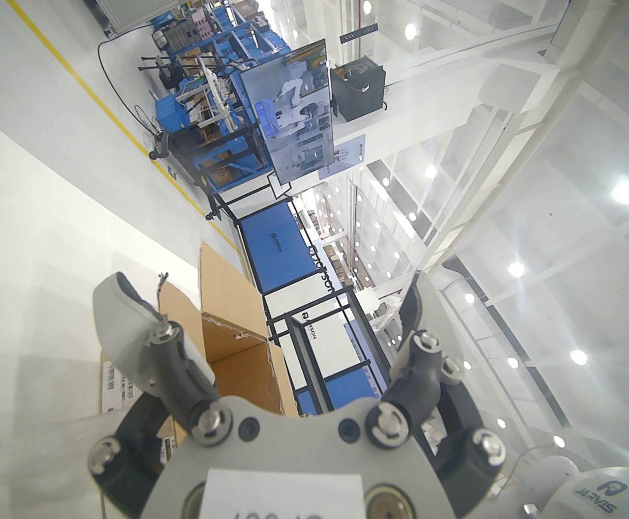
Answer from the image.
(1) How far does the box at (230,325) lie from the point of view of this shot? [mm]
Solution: About 413 mm.
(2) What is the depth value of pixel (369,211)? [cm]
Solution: The camera is 795.3 cm from pixel (369,211).
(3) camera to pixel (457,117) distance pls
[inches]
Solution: Around 160.8 in.
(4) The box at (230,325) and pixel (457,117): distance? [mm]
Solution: Straight line: 5471 mm.
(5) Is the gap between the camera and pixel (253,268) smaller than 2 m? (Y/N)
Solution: N
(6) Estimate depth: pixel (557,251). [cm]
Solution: Pixel (557,251) sits about 596.0 cm away.
